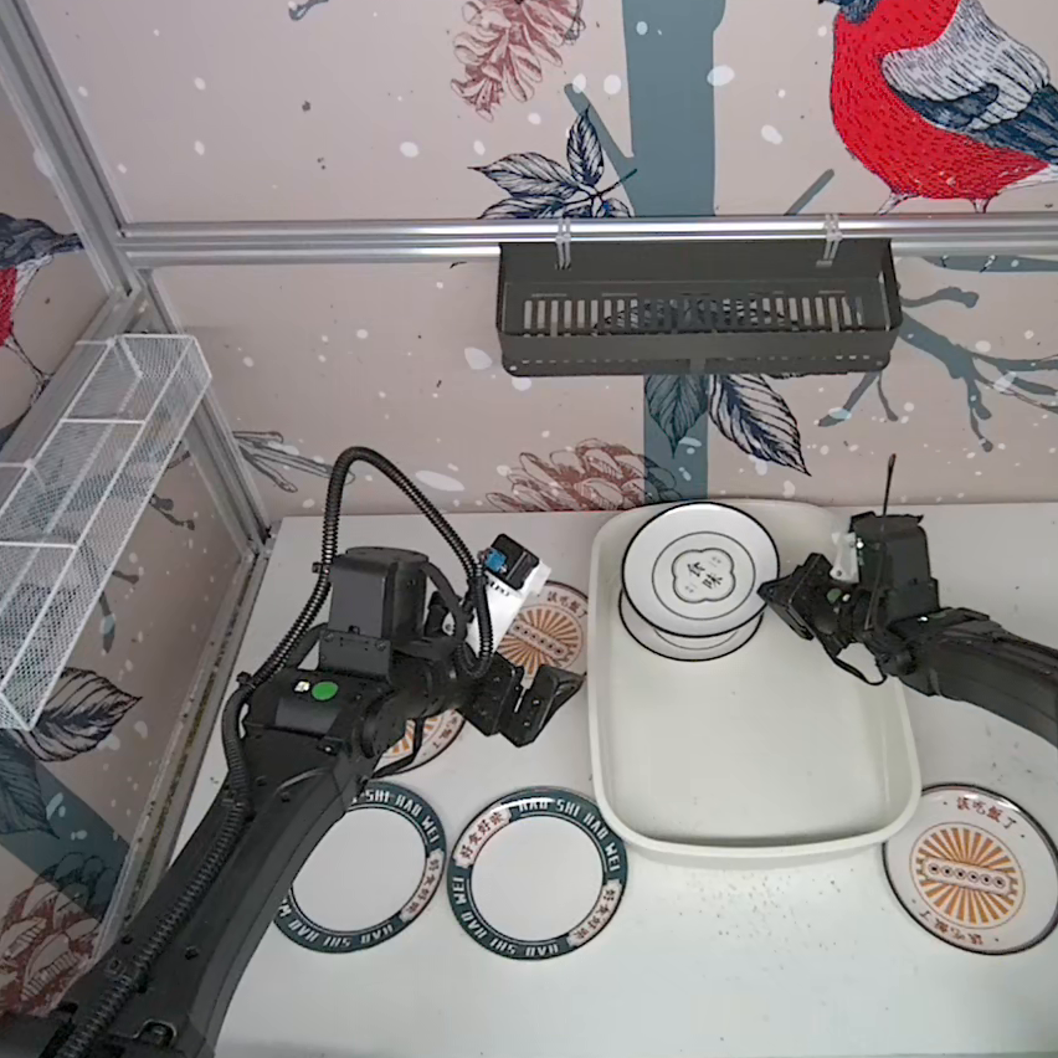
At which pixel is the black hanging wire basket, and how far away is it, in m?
(561, 309), 0.956 m
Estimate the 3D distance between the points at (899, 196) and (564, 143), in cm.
35.4
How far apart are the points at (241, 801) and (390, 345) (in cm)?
71.4
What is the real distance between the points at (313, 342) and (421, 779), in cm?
53.0
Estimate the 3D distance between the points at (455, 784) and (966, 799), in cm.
54.8
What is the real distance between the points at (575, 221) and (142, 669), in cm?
68.6
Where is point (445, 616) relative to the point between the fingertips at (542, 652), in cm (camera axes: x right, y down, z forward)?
-7.0, -3.3, -7.5
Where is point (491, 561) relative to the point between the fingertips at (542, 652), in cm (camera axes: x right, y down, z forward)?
-2.4, -7.5, -12.7
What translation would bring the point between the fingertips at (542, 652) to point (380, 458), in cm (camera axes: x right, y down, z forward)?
-10.0, -14.8, -14.9
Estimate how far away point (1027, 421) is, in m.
1.154
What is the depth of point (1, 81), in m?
0.805
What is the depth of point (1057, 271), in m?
1.003
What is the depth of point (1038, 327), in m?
1.060
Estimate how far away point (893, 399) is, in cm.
114.6
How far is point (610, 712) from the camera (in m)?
1.026
